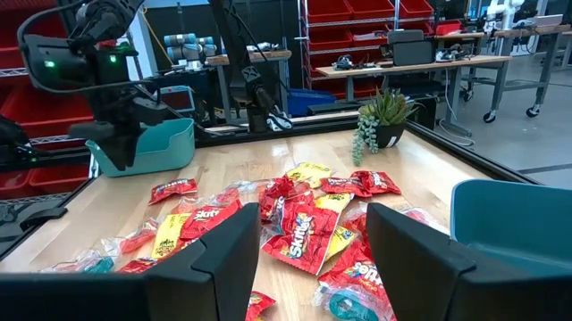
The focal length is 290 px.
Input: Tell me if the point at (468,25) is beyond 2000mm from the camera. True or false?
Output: true
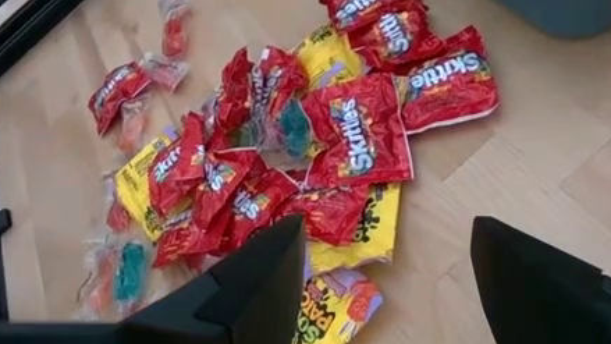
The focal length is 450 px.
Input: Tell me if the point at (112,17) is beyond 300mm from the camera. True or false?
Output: true
